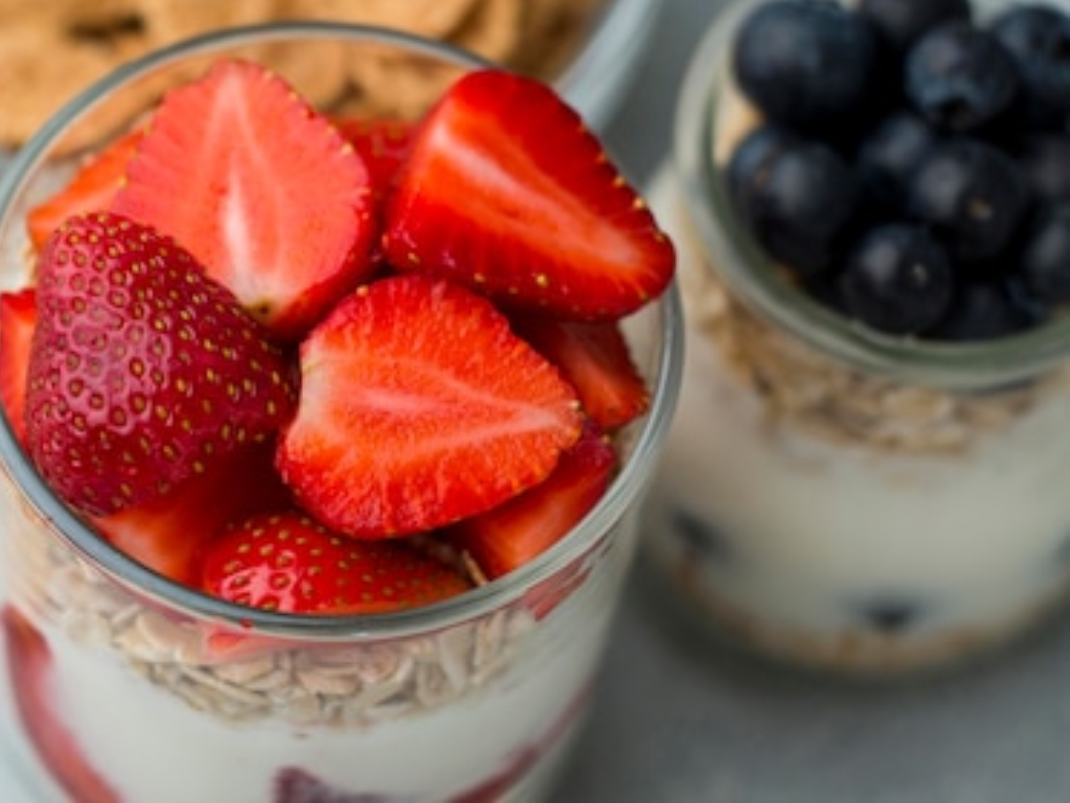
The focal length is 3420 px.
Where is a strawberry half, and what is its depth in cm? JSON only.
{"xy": [142, 369], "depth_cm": 33.2}
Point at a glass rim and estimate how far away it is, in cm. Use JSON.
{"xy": [179, 591], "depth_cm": 33.4}
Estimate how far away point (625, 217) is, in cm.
35.1
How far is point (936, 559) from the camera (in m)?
0.405
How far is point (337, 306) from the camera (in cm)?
34.5
